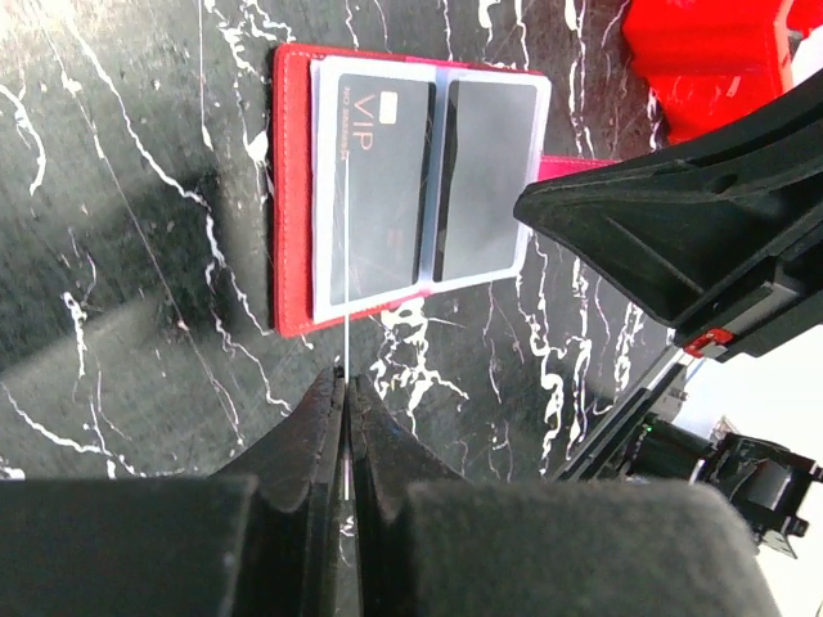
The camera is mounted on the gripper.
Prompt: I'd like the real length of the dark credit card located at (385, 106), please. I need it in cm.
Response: 8.3

